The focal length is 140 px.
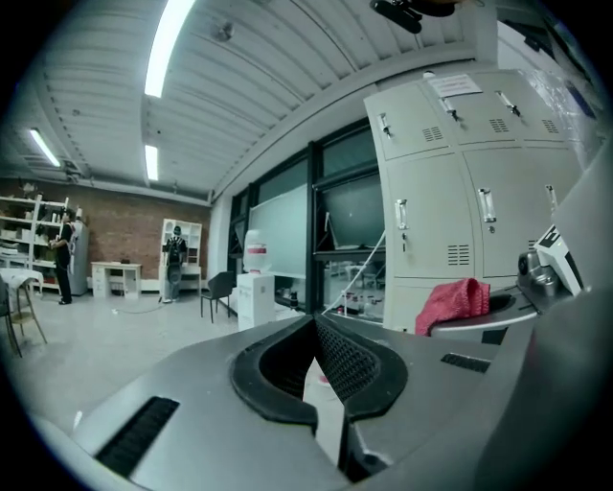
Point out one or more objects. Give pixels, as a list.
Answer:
- red cloth [452,301]

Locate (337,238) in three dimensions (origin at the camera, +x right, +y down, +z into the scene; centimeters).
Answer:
(31.1, -7.6, 163.5)

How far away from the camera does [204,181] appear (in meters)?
2.942

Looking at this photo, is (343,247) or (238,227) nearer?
(343,247)

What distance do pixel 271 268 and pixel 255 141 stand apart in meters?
2.092

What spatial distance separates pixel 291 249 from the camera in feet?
6.330

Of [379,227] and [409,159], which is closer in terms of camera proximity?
[409,159]

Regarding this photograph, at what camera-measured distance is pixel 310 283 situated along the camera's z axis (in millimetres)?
1533

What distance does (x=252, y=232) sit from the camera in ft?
4.733

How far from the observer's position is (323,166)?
1783 millimetres

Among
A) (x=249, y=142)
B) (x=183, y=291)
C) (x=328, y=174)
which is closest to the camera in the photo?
(x=328, y=174)

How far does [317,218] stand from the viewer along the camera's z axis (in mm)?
1649

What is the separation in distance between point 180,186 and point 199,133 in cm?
214.5

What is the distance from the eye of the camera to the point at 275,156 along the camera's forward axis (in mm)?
2094

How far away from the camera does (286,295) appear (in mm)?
2066

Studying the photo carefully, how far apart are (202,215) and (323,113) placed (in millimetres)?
3750

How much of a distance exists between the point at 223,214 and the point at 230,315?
2.342 m

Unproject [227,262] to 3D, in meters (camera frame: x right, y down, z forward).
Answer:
(-1.976, 0.413, 3.171)
